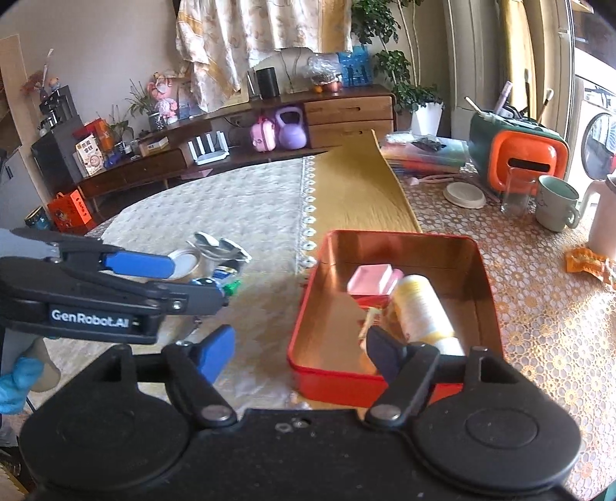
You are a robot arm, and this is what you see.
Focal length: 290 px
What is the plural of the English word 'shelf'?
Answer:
Shelves
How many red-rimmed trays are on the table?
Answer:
Just one
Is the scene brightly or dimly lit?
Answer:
Brightly lit
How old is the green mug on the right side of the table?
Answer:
The photo can't show how old the mug is.
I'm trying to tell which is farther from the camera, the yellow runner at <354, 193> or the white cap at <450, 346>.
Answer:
The yellow runner
